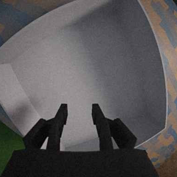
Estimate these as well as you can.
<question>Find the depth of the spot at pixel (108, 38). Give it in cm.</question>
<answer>It's 18.8 centimeters away.</answer>
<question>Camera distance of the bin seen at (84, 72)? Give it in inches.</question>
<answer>That's 8.0 inches.</answer>
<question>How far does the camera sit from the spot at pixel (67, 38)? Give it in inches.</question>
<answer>7.0 inches from the camera.</answer>
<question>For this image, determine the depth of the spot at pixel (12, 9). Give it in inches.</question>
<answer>That's 5.4 inches.</answer>
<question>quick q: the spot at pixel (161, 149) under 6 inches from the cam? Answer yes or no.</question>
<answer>No.</answer>
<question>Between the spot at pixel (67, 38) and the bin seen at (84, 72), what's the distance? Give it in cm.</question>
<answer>Roughly 7.7 centimeters.</answer>
